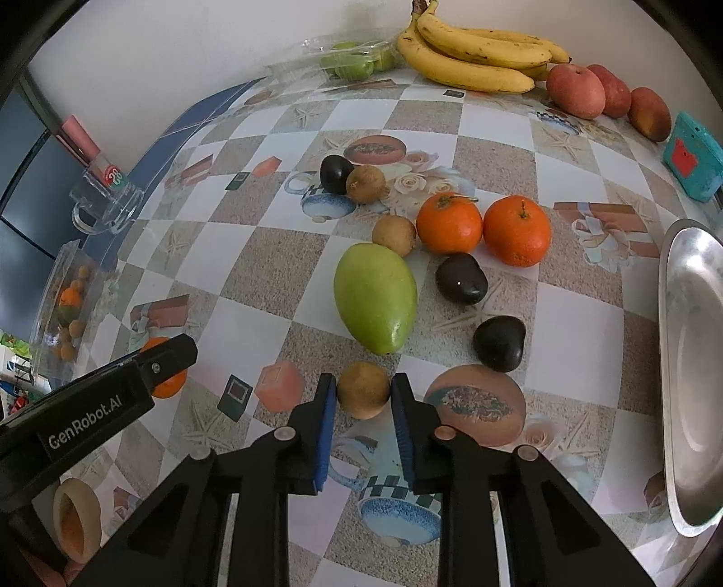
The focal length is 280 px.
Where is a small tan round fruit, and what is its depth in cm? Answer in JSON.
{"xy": [362, 388], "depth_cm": 11.6}
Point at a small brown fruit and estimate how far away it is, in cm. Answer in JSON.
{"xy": [365, 182], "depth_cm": 16.1}
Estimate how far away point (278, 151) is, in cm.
23.3
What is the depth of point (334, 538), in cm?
10.7
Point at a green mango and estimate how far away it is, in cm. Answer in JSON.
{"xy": [375, 286], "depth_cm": 11.7}
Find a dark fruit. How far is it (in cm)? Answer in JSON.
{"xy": [498, 341], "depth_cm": 11.3}
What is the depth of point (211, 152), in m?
0.269
